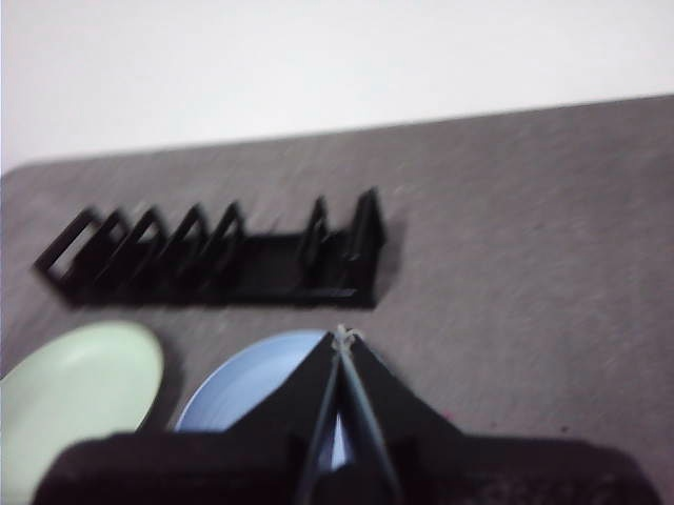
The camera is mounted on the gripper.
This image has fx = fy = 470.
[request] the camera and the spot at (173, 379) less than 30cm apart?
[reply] no
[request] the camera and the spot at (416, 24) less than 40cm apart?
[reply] no
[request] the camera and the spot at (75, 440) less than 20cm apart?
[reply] no
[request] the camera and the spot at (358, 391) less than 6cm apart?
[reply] no
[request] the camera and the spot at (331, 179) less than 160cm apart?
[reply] yes
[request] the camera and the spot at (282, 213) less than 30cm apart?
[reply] no
